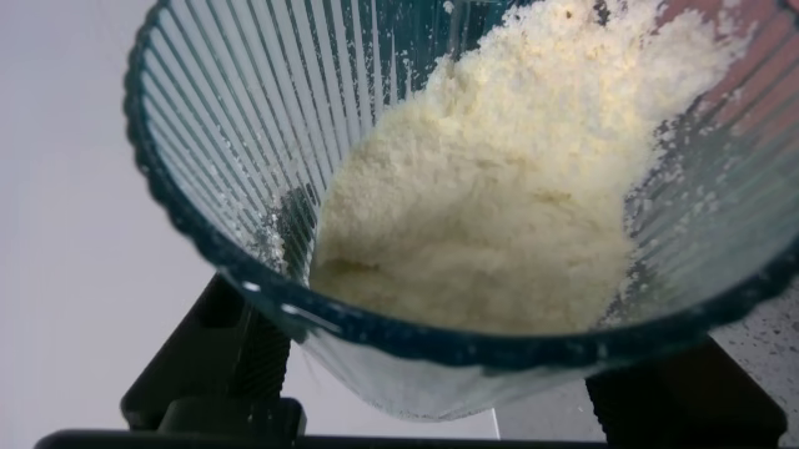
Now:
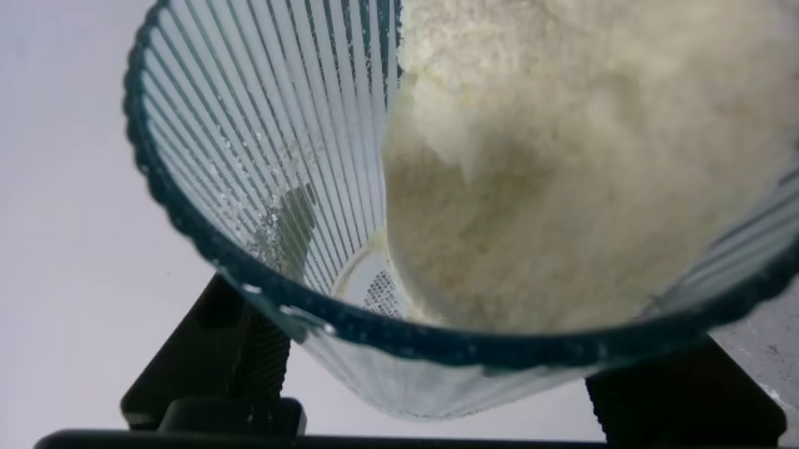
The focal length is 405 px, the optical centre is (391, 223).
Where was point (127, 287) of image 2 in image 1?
out of view
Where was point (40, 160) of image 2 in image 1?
out of view
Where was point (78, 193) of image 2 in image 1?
out of view
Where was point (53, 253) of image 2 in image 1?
out of view
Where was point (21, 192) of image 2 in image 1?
out of view
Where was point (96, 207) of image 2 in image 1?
out of view
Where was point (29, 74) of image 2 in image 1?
out of view
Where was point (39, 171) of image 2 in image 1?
out of view
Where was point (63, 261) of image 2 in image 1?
out of view
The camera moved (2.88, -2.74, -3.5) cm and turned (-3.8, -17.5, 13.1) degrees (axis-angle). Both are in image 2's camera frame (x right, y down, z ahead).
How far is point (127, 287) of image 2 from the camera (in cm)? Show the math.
Match in image 1: out of view, so can't triangulate
Depth ≈ 31.5 cm
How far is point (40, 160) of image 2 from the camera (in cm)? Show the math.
Match in image 1: out of view, so can't triangulate
Depth ≈ 29.8 cm
